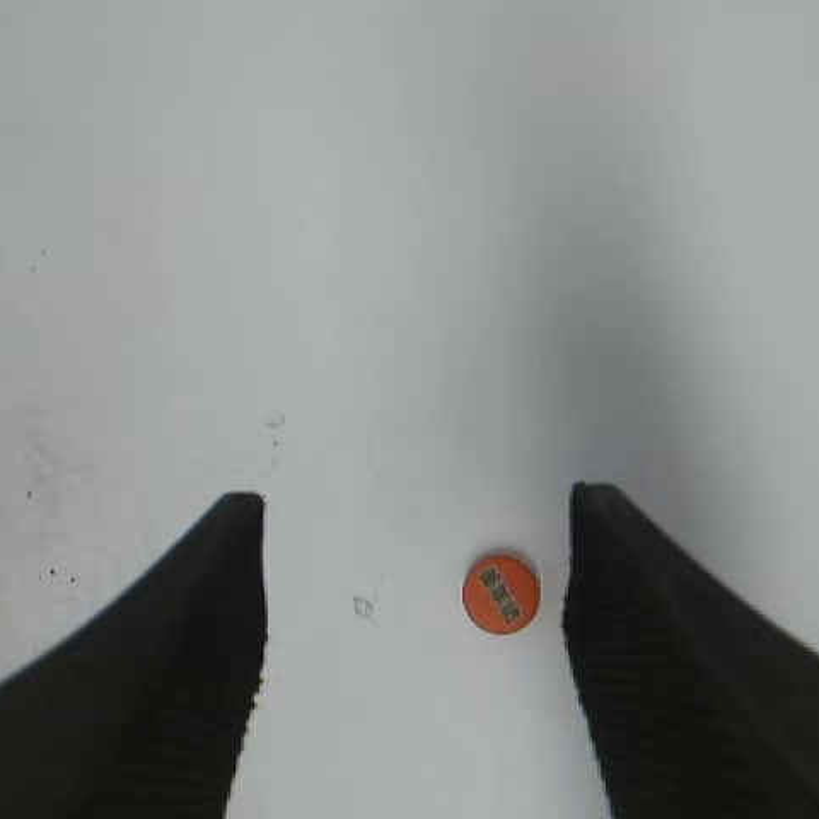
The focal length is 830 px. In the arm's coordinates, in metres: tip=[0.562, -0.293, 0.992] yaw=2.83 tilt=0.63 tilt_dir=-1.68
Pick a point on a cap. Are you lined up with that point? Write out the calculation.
Cap: at (500, 591)
Going straight down, the gripper lands at: (484, 542)
Error right in the image ≈ 0.006 m
Error up in the image ≈ -0.018 m
Image right, in the arm's axes = (cos(yaw), sin(yaw)) = (cos(2.83), sin(2.83)) = (-0.952, 0.307)
Image up, in the arm's axes = (-sin(yaw), cos(yaw)) = (-0.307, -0.952)
Move = error right * image right + error up * image up = 0.006 * (-0.952, 0.307) + (-0.018) * (-0.307, -0.952) = (0.000, 0.019) m
Goal = tip + move = (0.562, -0.293) + (0.000, 0.019) = (0.562, -0.274) m
Length of the move = sqrt(0.000^2 + 0.019^2) = 0.019 m
Lined up (within 0.02 m)? 0.019 < 0.02, so yes
